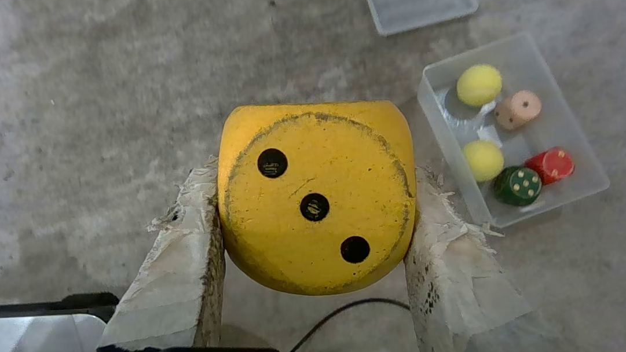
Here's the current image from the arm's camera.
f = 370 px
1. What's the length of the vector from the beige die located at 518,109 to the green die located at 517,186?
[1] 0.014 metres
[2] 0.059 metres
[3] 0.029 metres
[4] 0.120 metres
4
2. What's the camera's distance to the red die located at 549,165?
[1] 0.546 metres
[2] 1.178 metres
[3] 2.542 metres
1
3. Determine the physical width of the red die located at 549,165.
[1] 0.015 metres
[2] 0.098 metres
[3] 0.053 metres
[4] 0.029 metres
3
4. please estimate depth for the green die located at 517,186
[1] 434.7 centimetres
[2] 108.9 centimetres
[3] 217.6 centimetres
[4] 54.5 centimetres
4
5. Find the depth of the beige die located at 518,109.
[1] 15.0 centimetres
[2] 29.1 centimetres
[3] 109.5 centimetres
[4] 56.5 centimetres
4
